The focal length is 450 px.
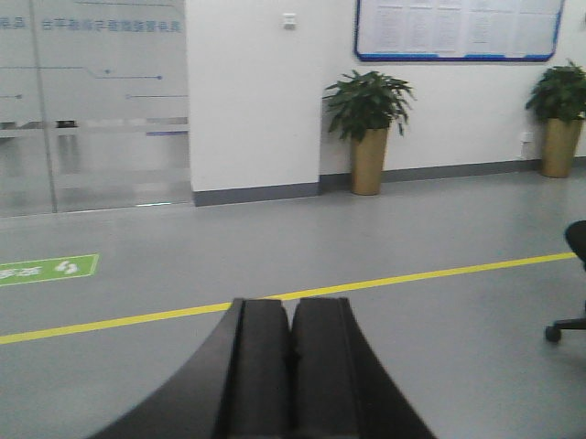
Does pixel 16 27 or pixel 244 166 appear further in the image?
pixel 244 166

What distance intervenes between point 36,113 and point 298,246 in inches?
69.90

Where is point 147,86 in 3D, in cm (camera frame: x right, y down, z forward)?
(-84.4, -72.1, 287.5)

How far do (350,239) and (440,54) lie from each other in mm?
1857

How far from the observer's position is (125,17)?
2.737 metres

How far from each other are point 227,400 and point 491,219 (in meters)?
3.076

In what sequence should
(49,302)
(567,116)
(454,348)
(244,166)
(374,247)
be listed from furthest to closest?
(567,116), (244,166), (374,247), (49,302), (454,348)

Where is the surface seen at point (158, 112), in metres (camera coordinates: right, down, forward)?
(-0.792, -0.572, 2.935)

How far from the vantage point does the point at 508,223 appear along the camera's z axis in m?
2.812

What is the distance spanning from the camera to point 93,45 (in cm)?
273.4

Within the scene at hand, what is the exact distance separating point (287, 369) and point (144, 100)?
3.004 m

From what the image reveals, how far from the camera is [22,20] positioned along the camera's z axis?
259.9 centimetres

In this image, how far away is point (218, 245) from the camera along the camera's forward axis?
2.476 meters

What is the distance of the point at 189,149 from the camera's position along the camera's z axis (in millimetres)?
3036

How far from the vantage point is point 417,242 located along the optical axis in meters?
2.520

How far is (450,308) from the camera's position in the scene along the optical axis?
1.862 m

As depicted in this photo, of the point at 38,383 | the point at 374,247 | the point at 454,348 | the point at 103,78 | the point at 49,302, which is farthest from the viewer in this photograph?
the point at 103,78

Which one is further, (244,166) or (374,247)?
(244,166)

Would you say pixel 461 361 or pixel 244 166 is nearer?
pixel 461 361

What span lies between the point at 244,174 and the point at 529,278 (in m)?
1.840

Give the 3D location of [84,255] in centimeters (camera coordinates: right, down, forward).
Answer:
(-101.6, 28.6, 235.4)

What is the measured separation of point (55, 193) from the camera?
2.901 metres

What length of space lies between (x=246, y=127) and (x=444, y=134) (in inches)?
66.92
